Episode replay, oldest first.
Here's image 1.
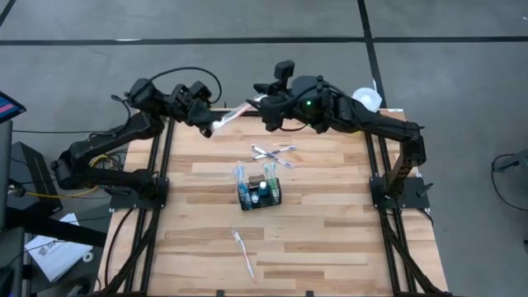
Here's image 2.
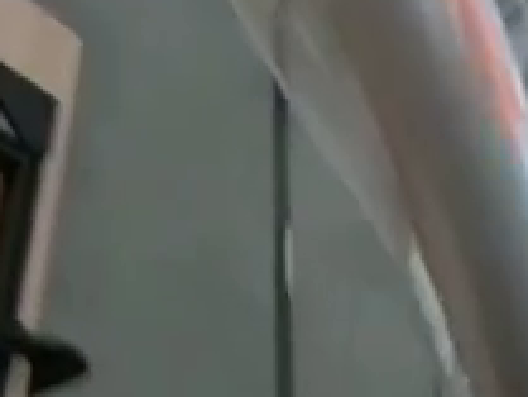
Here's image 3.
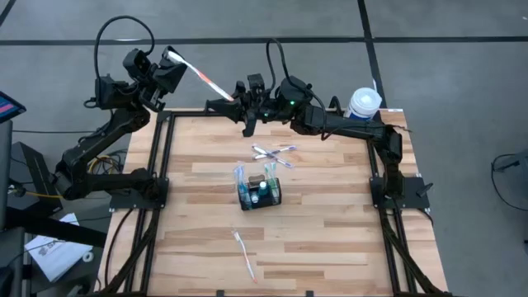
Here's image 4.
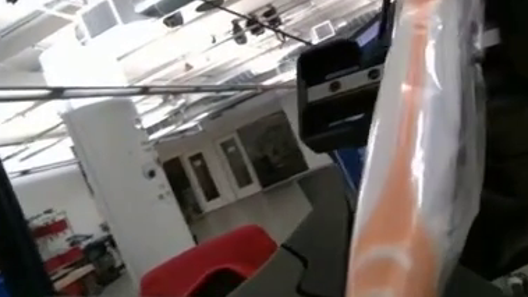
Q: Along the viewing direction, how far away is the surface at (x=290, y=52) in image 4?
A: 5.19 meters
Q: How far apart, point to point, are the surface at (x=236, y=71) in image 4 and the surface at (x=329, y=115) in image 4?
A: 5.02 meters
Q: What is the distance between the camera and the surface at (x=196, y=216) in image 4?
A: 4.97 meters
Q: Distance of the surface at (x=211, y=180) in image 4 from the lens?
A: 5.03 meters
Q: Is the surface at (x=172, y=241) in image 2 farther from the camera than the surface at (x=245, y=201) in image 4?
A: nope
